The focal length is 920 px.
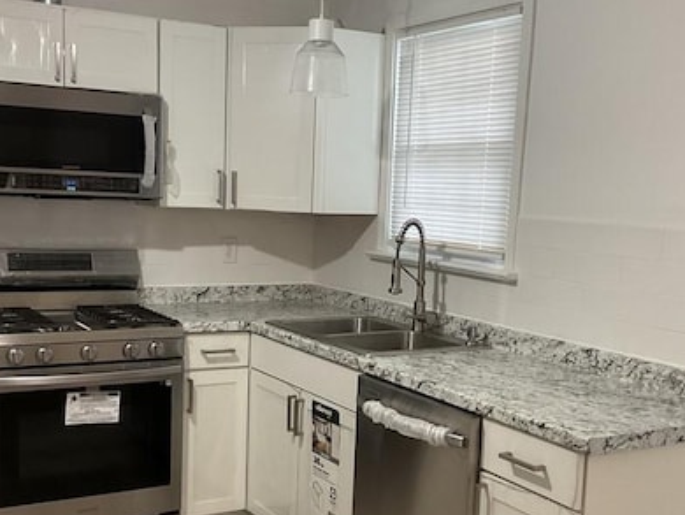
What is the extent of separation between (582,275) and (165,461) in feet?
5.68

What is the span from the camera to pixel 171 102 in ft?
12.4

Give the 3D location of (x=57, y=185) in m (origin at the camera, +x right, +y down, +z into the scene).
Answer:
(-1.09, -0.27, 3.52)

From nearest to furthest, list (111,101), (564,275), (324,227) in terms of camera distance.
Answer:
(564,275)
(111,101)
(324,227)

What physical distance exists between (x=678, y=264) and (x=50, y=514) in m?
2.32

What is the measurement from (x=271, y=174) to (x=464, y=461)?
1.82 metres

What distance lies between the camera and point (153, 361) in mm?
3454

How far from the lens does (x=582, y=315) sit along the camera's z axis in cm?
296

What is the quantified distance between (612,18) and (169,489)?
2314 mm

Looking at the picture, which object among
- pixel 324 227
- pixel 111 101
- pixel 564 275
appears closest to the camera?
pixel 564 275

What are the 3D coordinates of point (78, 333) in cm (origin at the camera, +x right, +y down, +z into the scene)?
(-94, 27, 327)

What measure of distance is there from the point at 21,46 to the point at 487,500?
2.38 meters

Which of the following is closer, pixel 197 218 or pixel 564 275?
pixel 564 275

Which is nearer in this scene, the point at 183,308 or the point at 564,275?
the point at 564,275

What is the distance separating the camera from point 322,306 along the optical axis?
4.30 metres

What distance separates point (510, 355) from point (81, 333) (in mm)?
1520

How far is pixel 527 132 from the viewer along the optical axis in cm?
320

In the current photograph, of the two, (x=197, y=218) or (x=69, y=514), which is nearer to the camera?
(x=69, y=514)

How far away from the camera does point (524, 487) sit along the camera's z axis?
7.55 ft

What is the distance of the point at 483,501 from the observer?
2.43 m

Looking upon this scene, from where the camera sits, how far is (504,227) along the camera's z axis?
11.0ft

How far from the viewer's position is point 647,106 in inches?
108

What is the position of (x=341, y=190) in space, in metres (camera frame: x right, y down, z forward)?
(0.00, -0.28, 3.91)
